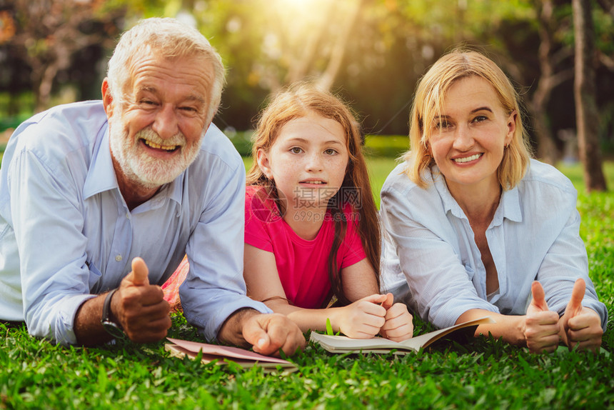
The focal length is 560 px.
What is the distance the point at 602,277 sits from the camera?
4.21 meters

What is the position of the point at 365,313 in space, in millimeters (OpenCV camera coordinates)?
(284, 521, 2715)

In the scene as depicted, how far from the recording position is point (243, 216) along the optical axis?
3021mm

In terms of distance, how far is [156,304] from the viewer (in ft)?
7.18

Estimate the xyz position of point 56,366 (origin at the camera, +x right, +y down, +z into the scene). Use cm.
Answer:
(-104, 66, 233)

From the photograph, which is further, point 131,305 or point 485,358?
point 485,358

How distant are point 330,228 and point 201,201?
86cm

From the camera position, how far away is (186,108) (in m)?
2.71

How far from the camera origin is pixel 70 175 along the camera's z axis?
269 centimetres

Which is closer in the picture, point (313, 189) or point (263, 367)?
point (263, 367)

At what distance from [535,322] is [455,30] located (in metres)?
16.0

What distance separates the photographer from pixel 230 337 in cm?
265

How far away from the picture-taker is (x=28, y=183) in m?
2.58

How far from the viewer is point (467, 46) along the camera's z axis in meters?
4.05

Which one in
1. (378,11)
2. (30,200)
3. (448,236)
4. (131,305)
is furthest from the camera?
(378,11)

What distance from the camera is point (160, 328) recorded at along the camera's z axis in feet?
7.29

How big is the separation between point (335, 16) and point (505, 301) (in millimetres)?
13773

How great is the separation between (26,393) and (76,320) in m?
0.37

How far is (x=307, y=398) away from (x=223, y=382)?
1.24 feet

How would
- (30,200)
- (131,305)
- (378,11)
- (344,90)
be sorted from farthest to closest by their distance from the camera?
(378,11), (344,90), (30,200), (131,305)

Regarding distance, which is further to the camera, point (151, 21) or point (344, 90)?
point (344, 90)

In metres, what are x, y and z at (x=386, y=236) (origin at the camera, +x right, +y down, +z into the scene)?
(0.51, 0.20, 3.62)

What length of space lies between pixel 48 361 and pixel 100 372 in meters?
0.35
